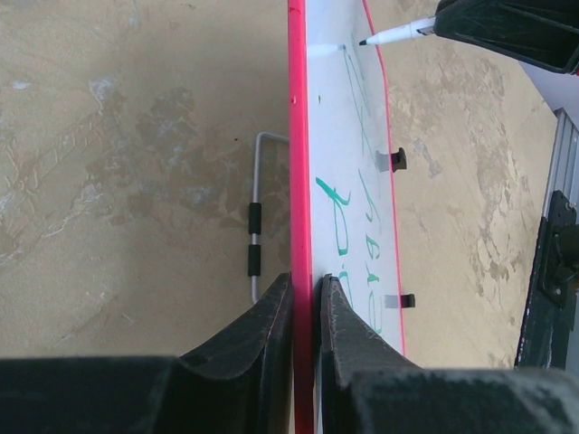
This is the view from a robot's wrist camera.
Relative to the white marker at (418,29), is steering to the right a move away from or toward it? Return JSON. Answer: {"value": "toward"}
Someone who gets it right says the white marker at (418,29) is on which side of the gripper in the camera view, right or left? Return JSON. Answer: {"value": "right"}
